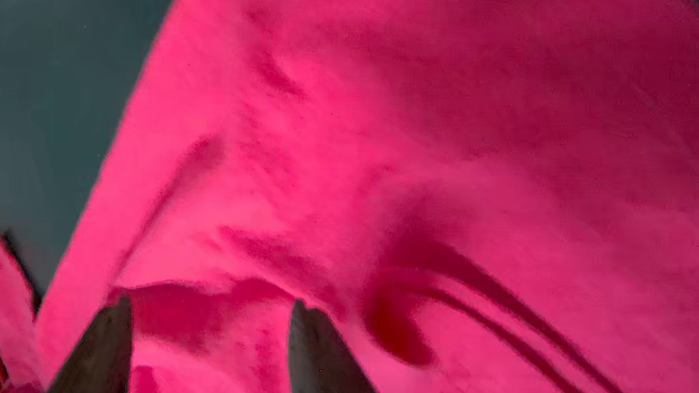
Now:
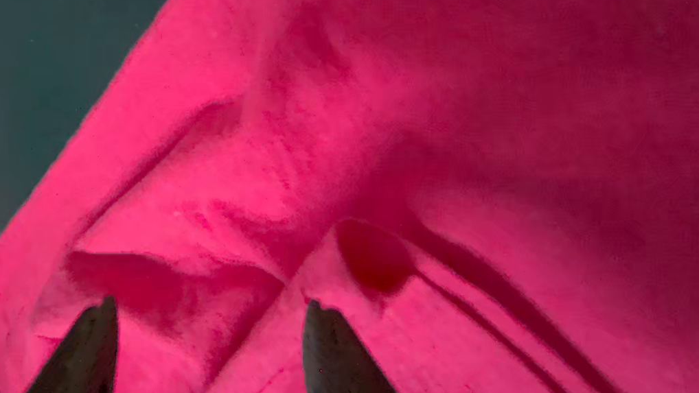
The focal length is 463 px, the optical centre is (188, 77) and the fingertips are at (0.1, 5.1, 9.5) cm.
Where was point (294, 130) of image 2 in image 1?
[269, 154]
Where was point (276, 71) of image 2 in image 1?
[243, 106]
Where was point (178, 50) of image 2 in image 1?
[166, 96]
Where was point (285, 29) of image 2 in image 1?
[244, 68]
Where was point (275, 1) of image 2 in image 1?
[232, 44]
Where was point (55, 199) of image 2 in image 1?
[92, 244]
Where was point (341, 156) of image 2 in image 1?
[315, 171]
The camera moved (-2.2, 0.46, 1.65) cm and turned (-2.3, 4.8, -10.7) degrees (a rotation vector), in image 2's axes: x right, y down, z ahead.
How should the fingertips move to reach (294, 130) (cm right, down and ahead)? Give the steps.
Same point in image 1: (269, 154)
Lens distortion: small
With the camera's turn undone = (269, 154) rotated by (2.3, -4.8, 10.7) degrees = (216, 144)
Shift in x = 216 - 294 = -78 px
Pixels from centre = 216 - 188 = 28 px
Depth = (focal length × move right - pixels from centre × move ahead) / shift = (463 × (-2.2) - 28 × 1.65) / (-78) = (-1018.6 - 46.2) / (-78) = -1064.8 / (-78) = 13.7 cm
Right of the camera = (x - centre x) × depth / focal length = (294 - 188) × 13.7 / 463 = 3.1 cm
Down from the camera = (y - centre y) × depth / focal length = (130 - 77) × 13.7 / 463 = 1.6 cm
From the fingertips = (right, down, depth) - fingertips = (3.1, 1.6, 13.7) - (0.1, 5.1, 9.5) = (3.0, -3.5, 4.2) cm
Would closing now pinch that exact spot? no
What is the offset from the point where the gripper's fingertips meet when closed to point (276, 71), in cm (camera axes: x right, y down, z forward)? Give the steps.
Same point in image 1: (243, 106)
Lens distortion: small
With the camera's turn undone = (243, 106) rotated by (2.3, -4.8, 10.7) degrees = (200, 93)
Shift in x = 200 - 276 = -76 px
Pixels from centre = 200 - 188 = 12 px
Depth = (focal length × move right - pixels from centre × move ahead) / shift = (463 × (-2.2) - 12 × 1.65) / (-76) = (-1018.6 - 19.8) / (-76) = -1038.4 / (-76) = 13.7 cm
Right of the camera = (x - centre x) × depth / focal length = (276 - 188) × 13.7 / 463 = 2.6 cm
Down from the camera = (y - centre y) × depth / focal length = (71 - 77) × 13.7 / 463 = -0.2 cm
From the fingertips = (right, down, depth) - fingertips = (2.6, -0.2, 13.7) - (0.1, 5.1, 9.5) = (2.5, -5.3, 4.2) cm
Would closing now pinch that exact spot? no
